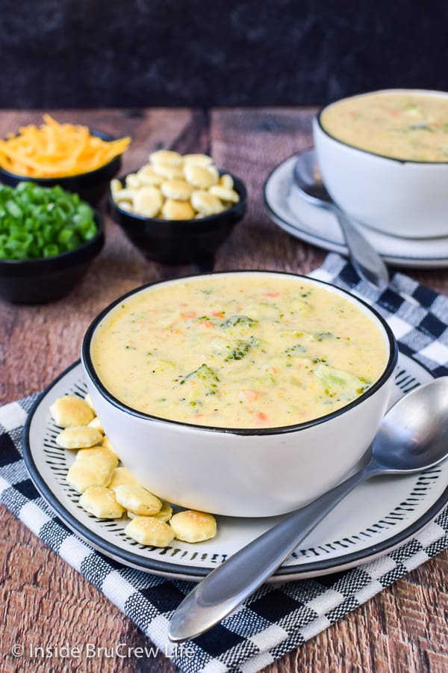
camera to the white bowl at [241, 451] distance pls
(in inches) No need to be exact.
19 in
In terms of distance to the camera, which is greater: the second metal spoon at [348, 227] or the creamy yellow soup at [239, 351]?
The second metal spoon
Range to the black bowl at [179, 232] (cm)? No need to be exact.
78 cm
